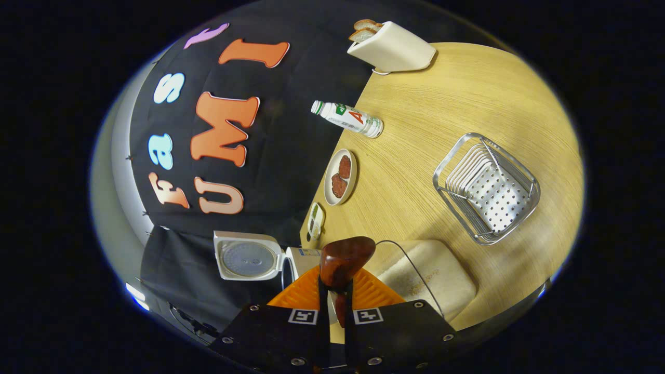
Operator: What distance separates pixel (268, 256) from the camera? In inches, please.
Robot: 18.5
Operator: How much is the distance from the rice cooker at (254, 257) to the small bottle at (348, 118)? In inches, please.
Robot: 20.8
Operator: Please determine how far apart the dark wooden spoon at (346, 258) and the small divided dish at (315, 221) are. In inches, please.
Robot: 25.6
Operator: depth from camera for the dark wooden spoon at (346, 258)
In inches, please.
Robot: 3.3
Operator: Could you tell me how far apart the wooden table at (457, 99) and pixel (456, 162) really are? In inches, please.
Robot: 5.4
